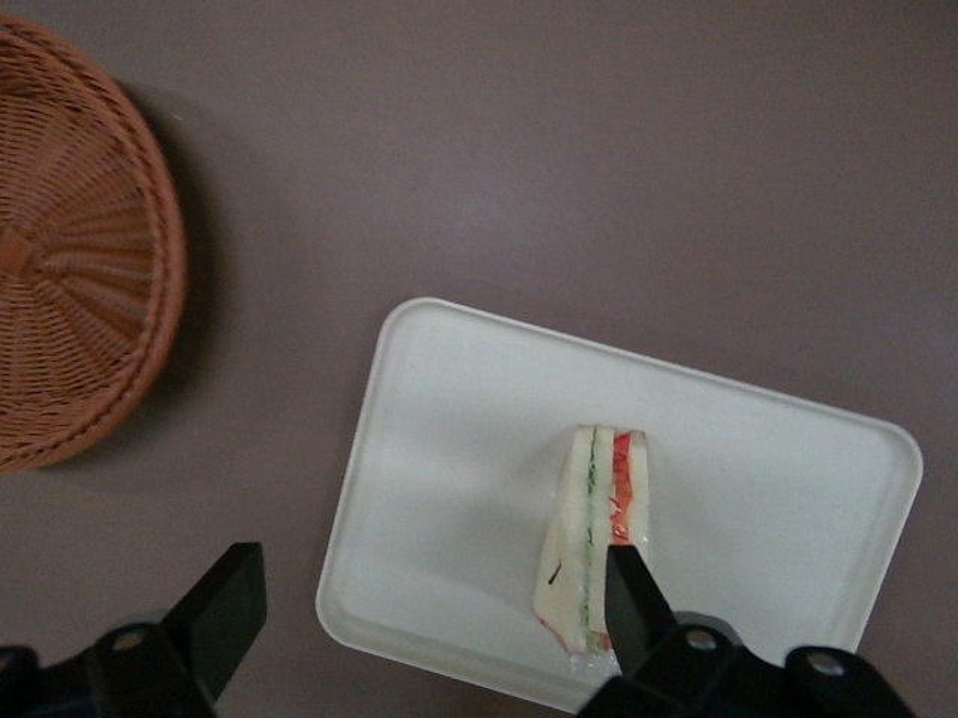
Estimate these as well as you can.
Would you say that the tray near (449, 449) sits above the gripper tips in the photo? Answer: Yes.
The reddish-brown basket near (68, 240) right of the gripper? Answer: No.
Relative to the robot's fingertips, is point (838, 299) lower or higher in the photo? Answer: Higher.
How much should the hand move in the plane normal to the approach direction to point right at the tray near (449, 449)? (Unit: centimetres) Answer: Left: 1.0 centimeters and down: 4.8 centimeters.
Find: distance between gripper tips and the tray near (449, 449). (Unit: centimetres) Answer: 25.0 centimeters.
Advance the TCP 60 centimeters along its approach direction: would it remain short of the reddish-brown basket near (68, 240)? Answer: No.
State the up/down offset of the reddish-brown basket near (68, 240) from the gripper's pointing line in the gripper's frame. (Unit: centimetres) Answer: Up: 10.0 centimeters.
